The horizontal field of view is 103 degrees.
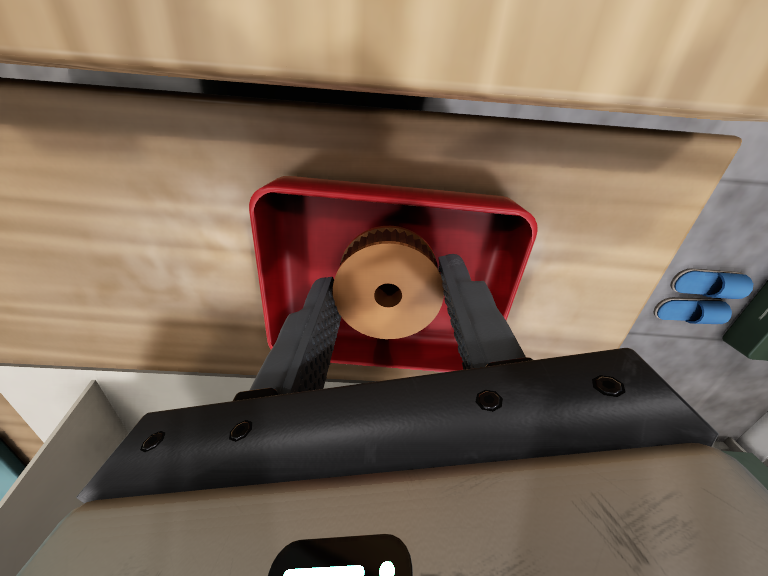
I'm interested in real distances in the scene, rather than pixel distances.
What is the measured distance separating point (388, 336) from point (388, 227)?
5.5 cm

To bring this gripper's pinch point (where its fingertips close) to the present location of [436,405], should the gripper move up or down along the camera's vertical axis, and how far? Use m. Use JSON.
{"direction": "down", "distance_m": 0.025}

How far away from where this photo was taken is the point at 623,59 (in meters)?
0.096

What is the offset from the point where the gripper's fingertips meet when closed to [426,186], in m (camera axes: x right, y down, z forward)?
(0.020, -0.050, 0.003)

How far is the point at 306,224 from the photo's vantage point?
0.538 feet

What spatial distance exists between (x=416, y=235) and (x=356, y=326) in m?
0.054

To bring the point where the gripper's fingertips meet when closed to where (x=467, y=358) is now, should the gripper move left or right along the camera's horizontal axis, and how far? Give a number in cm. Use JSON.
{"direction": "right", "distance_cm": 2.1}

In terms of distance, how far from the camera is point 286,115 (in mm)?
142

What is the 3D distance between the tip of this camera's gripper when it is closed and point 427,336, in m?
0.063

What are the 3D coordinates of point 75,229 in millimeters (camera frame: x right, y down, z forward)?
(-177, -33, 173)

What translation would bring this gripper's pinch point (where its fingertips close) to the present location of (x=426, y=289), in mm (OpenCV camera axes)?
(17, 3, -13)

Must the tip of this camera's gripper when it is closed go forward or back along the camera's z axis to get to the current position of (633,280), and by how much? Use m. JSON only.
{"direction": "forward", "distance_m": 0.027}

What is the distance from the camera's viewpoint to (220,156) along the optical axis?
152mm

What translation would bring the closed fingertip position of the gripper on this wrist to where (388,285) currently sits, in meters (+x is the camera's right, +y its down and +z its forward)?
(0.000, 0.001, 0.011)

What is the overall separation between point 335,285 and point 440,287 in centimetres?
4.8

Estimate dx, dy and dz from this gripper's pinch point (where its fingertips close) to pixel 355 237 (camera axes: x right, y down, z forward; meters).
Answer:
(-0.017, -0.023, 0.000)

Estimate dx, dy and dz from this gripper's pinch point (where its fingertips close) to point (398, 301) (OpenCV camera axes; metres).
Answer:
(0.005, 0.009, -0.007)

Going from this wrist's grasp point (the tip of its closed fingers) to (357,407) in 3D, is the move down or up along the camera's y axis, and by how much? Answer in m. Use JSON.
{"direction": "down", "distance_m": 0.027}

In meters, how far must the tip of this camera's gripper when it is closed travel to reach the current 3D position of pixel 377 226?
0.033

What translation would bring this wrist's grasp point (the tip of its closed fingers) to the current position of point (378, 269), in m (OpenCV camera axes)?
(-0.005, -0.006, -0.017)
